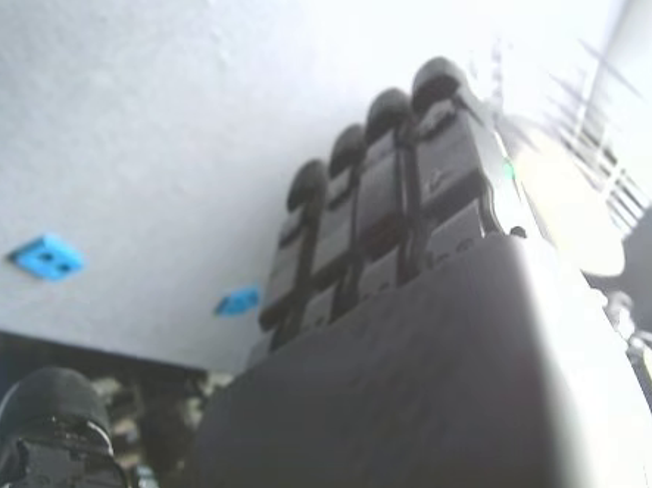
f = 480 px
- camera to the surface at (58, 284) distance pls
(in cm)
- roughly 37 cm
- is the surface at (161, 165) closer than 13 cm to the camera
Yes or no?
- no
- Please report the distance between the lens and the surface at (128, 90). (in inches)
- roughly 10 in
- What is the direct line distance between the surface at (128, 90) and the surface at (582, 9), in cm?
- roughly 38 cm
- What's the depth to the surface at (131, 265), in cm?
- roughly 40 cm
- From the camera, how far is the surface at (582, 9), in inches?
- roughly 17 in
